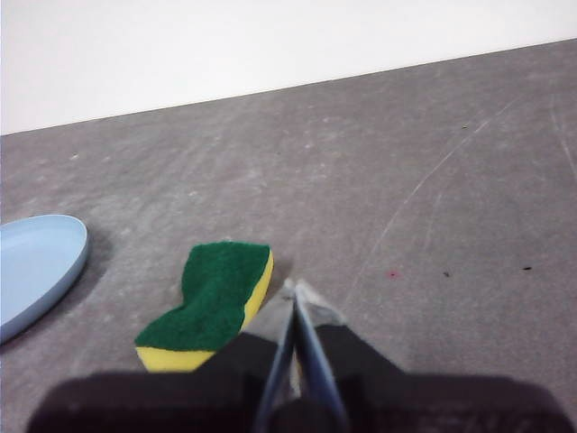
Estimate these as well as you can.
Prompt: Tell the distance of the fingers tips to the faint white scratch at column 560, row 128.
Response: ~16.8 in

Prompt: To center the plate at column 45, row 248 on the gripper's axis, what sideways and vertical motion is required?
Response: left: 10.2 in, down: 4.5 in

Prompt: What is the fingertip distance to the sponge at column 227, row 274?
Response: ~6.5 in

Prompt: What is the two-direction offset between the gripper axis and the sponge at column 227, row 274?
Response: left: 1.9 in, down: 2.9 in

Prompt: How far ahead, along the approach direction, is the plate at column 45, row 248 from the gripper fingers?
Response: ~10.6 in

